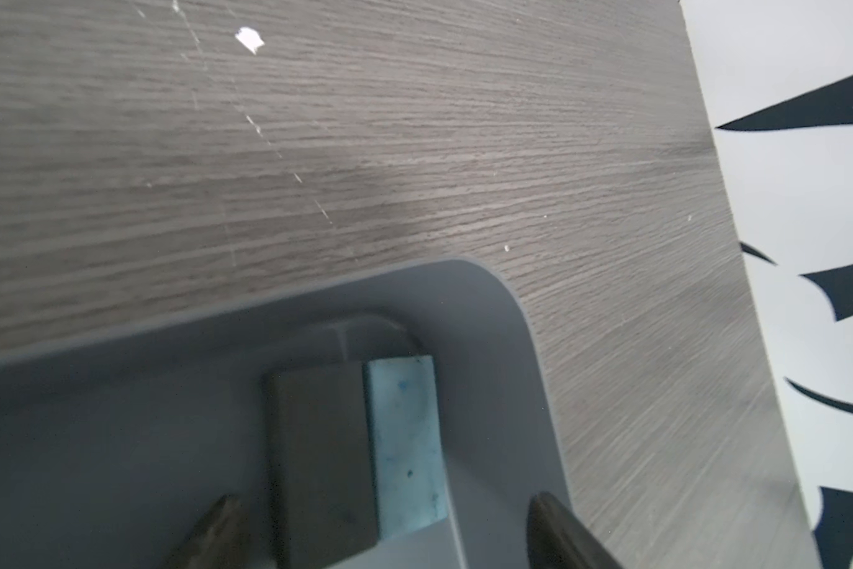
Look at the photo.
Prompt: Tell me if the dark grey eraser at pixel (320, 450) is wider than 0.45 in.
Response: Yep

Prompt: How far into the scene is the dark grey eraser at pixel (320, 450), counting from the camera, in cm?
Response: 10.0 cm

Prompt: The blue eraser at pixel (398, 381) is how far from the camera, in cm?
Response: 11.5 cm

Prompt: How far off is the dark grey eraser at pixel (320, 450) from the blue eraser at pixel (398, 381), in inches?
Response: 1.1 in

